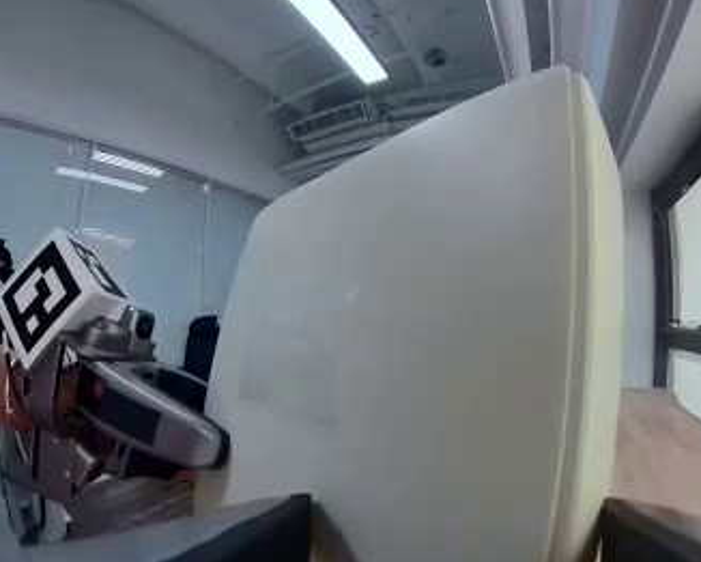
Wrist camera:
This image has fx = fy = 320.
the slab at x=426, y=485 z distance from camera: 0.06 m.
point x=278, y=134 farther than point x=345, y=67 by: 0.96 m.
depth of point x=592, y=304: 0.05 m.
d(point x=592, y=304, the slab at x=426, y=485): 0.05 m.
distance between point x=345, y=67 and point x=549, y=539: 3.60 m.
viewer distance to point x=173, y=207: 2.91 m.
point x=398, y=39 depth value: 2.51 m.
